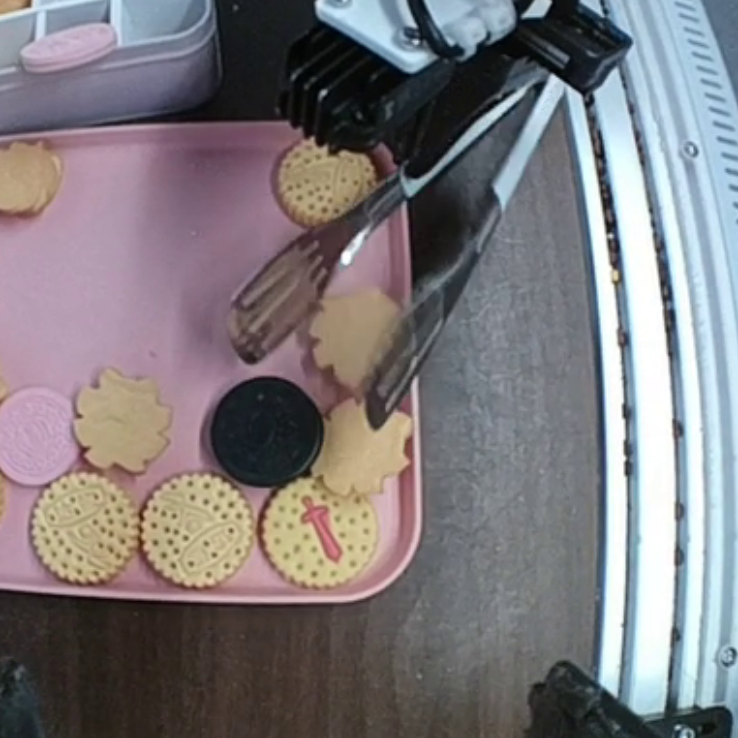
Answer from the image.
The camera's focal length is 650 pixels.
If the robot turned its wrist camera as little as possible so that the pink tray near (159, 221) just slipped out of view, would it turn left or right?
right
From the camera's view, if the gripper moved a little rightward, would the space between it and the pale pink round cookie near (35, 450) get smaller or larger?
larger
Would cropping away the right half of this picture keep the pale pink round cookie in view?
yes
